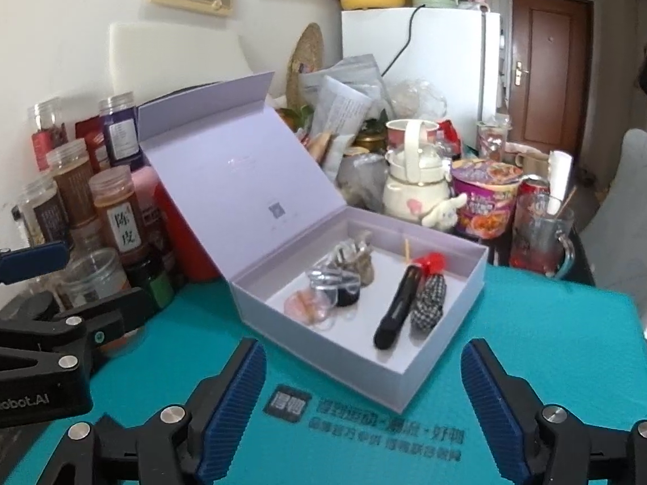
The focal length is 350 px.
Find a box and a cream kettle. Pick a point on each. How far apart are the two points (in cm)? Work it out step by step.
Box: at (265, 212), depth ≈ 43.3 cm
Cream kettle: at (416, 186), depth ≈ 46.9 cm
Difference across the image ≈ 20.2 cm
Depth difference = 46.9 − 43.3 = 3.6 cm
Distance = √(difference across the image² + depth difference²) = √(20.2² + 3.6²) = 20.5 cm
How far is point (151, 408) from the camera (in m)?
0.284
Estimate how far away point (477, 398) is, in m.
0.100
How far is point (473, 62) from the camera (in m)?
0.918
